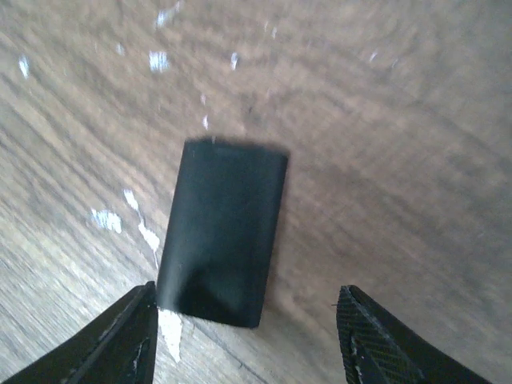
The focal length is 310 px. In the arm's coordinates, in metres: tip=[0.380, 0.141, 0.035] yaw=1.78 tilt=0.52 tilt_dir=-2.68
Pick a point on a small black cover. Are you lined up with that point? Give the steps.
Small black cover: at (222, 222)
Where the gripper would land: (264, 294)
Offset right in the picture ~ -0.015 m
Offset up in the picture ~ 0.025 m
Picture right, in the arm's axes = (cos(yaw), sin(yaw)) = (cos(1.78), sin(1.78)) = (-0.208, 0.978)
Picture up, in the arm's axes = (-sin(yaw), cos(yaw)) = (-0.978, -0.208)
Move = offset right * picture right + offset up * picture up = -0.015 * (-0.208, 0.978) + 0.025 * (-0.978, -0.208) = (-0.021, -0.020) m
Goal = tip + move = (0.380, 0.141) + (-0.021, -0.020) = (0.359, 0.121) m
Distance to move = sqrt((-0.021)**2 + (-0.020)**2) = 0.029 m
Lined up (within 0.02 m)? 0.029 >= 0.02, so no
